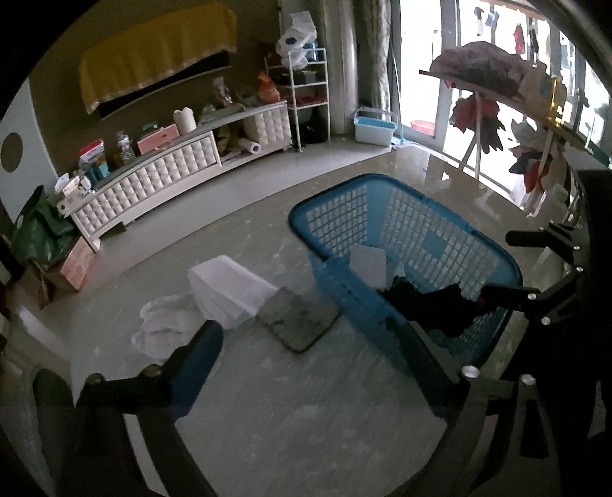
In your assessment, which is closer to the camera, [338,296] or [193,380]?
[193,380]

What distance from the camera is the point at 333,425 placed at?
223 millimetres

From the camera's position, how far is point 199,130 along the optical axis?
1.19 metres

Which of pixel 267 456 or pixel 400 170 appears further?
pixel 400 170

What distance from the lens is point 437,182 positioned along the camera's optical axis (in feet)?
1.80

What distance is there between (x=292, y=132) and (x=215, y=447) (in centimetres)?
188.4

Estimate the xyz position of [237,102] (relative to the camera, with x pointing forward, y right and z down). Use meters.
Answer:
(1.307, -0.484, -1.058)

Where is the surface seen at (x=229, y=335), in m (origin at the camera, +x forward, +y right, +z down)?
(0.313, -0.114, 0.114)

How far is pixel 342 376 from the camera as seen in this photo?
0.866 feet

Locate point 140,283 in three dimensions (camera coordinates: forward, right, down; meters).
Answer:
(0.387, -0.342, 0.056)

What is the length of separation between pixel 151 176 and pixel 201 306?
1.32 metres

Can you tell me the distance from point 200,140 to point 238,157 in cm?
32.7

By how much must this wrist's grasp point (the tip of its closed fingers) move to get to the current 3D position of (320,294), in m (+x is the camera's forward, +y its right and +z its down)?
(0.214, 0.018, 0.022)

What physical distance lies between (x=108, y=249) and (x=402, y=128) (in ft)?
8.22

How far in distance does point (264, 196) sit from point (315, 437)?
125.6 cm

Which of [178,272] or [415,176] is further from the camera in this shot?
[415,176]

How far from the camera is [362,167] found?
607 mm

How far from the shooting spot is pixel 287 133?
1.60 metres

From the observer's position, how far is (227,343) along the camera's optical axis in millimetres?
303

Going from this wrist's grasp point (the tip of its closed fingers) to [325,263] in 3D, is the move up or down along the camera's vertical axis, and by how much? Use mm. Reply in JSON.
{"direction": "up", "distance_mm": 28}

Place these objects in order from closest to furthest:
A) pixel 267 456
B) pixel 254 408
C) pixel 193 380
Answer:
pixel 193 380
pixel 267 456
pixel 254 408

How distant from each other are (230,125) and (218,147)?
23.1 centimetres

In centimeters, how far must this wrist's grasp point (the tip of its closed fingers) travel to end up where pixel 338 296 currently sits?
16.4

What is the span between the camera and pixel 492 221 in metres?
0.43

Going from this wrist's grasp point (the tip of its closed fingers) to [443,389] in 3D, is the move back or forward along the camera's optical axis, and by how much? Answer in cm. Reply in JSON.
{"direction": "back", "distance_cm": 7.1}

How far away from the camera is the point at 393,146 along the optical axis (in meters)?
1.65

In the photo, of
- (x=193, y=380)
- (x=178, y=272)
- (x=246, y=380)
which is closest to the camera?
(x=193, y=380)
